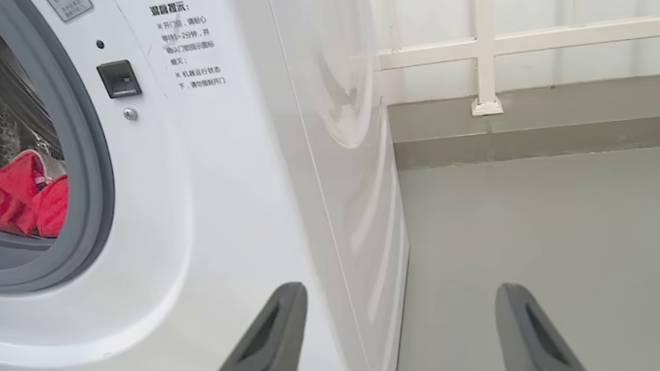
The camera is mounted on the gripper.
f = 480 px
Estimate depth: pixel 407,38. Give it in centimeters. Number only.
106.5

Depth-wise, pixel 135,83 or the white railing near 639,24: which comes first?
pixel 135,83

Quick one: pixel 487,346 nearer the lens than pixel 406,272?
yep

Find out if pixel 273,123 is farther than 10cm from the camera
yep

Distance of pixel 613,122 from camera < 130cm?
yep

